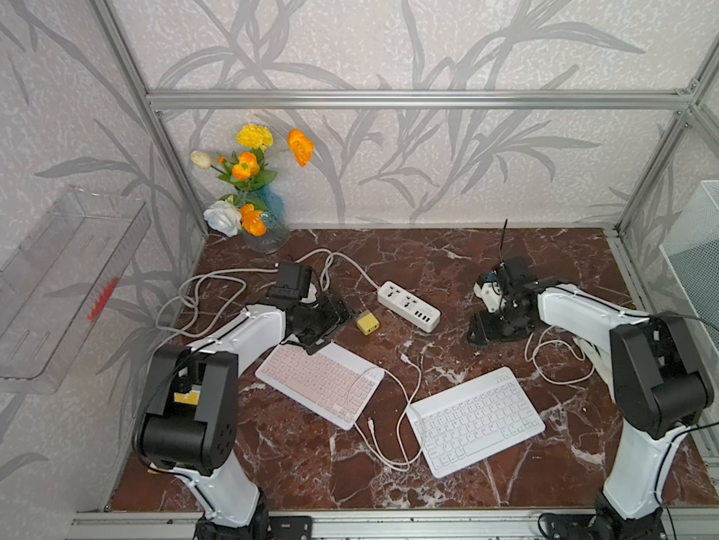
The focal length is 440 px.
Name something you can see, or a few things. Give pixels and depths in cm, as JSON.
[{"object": "white wireless keyboard", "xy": [467, 423], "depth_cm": 87.8}, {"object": "pink keyboard charging cable", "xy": [402, 469], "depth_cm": 82.1}, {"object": "flower bouquet in vase", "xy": [254, 212], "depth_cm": 90.1}]
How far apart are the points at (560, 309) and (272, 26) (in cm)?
75.7
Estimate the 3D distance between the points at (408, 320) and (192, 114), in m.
0.687
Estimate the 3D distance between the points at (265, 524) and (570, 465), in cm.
55.6
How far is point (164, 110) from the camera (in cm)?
98.4
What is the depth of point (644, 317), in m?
0.557
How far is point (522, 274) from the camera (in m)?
0.810
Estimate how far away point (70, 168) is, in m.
0.777
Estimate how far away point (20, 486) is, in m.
0.670
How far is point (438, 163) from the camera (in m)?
1.123
